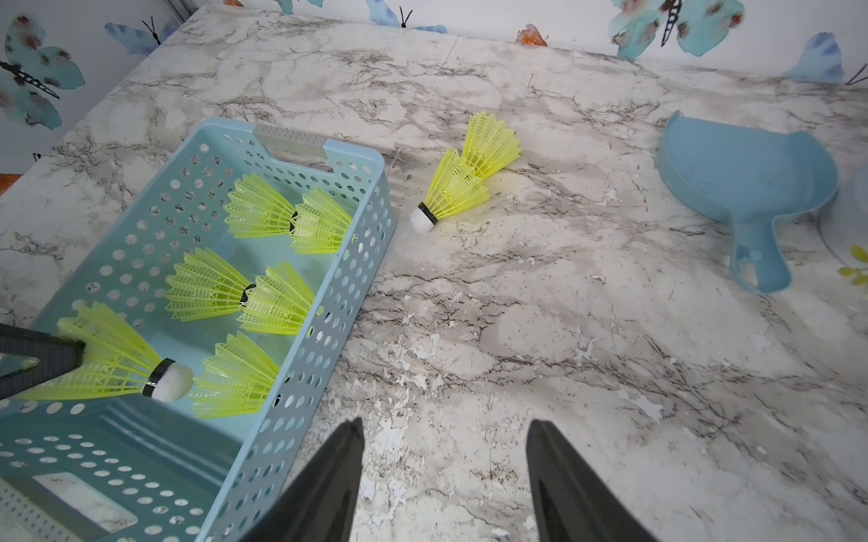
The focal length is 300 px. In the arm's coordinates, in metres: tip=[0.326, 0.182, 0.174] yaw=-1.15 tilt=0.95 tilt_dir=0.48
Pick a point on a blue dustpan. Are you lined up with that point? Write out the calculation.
Blue dustpan: pixel (748, 175)
Going straight down, the gripper lands at: (456, 440)
Error right in the image ≈ 0.296 m
Error up in the image ≈ 0.218 m
Image right, in the arm's axes = (cos(yaw), sin(yaw)) = (cos(-1.15), sin(-1.15)) = (0.408, -0.913)
Image up, in the arm's axes = (-sin(yaw), cos(yaw)) = (0.913, 0.408)
Move = error right * image right + error up * image up = 0.296 * (0.408, -0.913) + 0.218 * (0.913, 0.408) = (0.320, -0.181) m
Goal = tip + move = (0.326, 0.182) + (0.320, -0.181) = (0.646, 0.001) m
Distance to move = sqrt(0.320^2 + (-0.181)^2) = 0.368 m
Lined up (within 0.02 m)? 0.368 >= 0.02, so no
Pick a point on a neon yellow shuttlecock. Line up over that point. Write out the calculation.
Neon yellow shuttlecock: pixel (278, 303)
Going straight down, the gripper lands at: (456, 440)
Error right in the image ≈ -0.143 m
Error up in the image ≈ 0.092 m
Image right, in the arm's axes = (cos(yaw), sin(yaw)) = (cos(-1.15), sin(-1.15)) = (0.408, -0.913)
Image up, in the arm's axes = (-sin(yaw), cos(yaw)) = (0.913, 0.408)
Move = error right * image right + error up * image up = -0.143 * (0.408, -0.913) + 0.092 * (0.913, 0.408) = (0.026, 0.168) m
Goal = tip + move = (0.326, 0.182) + (0.026, 0.168) = (0.352, 0.350) m
Distance to move = sqrt(0.026^2 + 0.168^2) = 0.170 m
Lined up before moving (within 0.02 m)? 0.170 >= 0.02, so no
